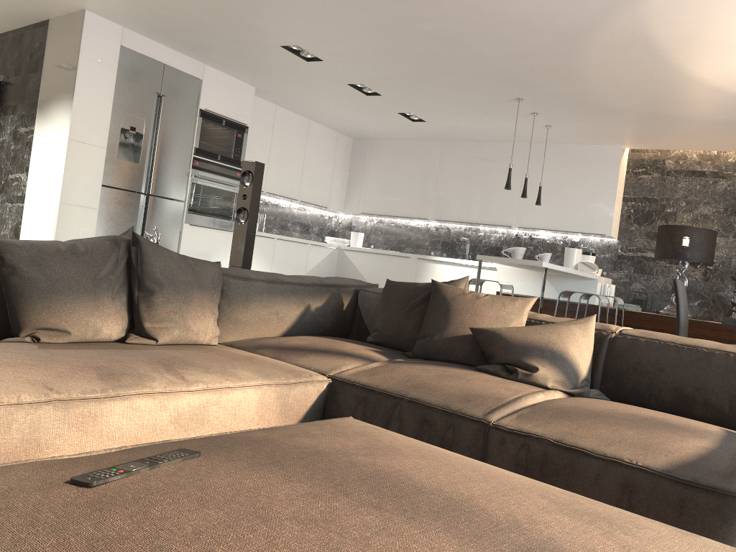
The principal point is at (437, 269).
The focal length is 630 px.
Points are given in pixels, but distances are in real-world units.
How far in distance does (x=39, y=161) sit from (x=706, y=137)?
610 centimetres

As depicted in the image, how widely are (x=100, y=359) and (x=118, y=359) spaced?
0.16 feet

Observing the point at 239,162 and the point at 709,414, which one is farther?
the point at 239,162

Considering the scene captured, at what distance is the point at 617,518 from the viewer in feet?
3.62

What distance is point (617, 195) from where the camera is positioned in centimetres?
711

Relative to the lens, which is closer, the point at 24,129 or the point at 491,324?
the point at 491,324

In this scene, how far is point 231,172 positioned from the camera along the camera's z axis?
21.4 ft

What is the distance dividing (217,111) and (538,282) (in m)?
3.81

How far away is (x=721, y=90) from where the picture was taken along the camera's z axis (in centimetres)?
494

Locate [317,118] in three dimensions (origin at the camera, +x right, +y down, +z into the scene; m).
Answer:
(-1.48, -1.86, 7.77)

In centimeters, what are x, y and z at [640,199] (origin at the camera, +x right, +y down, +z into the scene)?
(234, -81, 731)

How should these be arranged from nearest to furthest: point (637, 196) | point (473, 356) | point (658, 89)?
point (473, 356), point (658, 89), point (637, 196)

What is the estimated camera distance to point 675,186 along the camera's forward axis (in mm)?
7142

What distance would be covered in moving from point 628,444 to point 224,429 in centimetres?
115

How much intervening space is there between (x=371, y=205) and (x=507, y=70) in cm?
380

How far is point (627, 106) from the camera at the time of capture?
18.6 feet

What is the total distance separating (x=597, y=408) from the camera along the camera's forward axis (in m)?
1.96

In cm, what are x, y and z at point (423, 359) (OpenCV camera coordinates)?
(-6, 37, 262)

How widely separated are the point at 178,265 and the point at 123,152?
3.85 m

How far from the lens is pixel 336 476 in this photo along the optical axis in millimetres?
1020

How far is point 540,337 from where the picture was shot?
2389 millimetres

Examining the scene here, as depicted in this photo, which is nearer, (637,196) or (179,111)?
(179,111)

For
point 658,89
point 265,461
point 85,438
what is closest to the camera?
point 265,461
